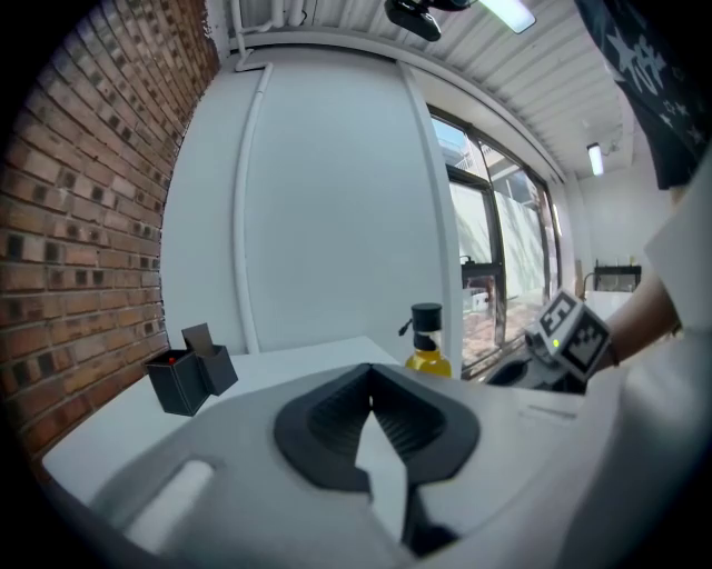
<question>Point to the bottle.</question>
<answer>(426, 345)</answer>
